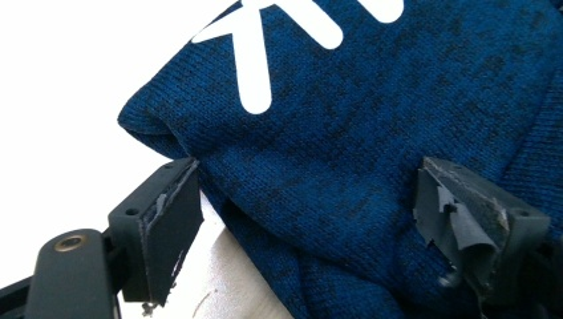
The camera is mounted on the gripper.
[request] For my depth test, please say which of the spot at pixel (363, 254) and the spot at pixel (372, 141) is the farther object.
[reply] the spot at pixel (372, 141)
[request] Depth of the spot at pixel (331, 202) from the viewer?
[reply] approximately 89 millimeters
[request] How far away from the viewer does the spot at pixel (402, 282) sit?
[reply] approximately 85 millimeters
[request] Estimate the camera's range to the garment located at (372, 153).
[reply] approximately 113 millimeters
[request] What is the direct line distance between the spot at pixel (372, 141) and the garment located at (372, 153)?
[reply] approximately 5 millimeters
[request] Is the spot at pixel (372, 188) nearer than 200 millimeters to the camera or not?
[reply] yep
[request] Let me know whether the spot at pixel (19, 257) is farther from the camera than 52 millimeters.
[reply] yep
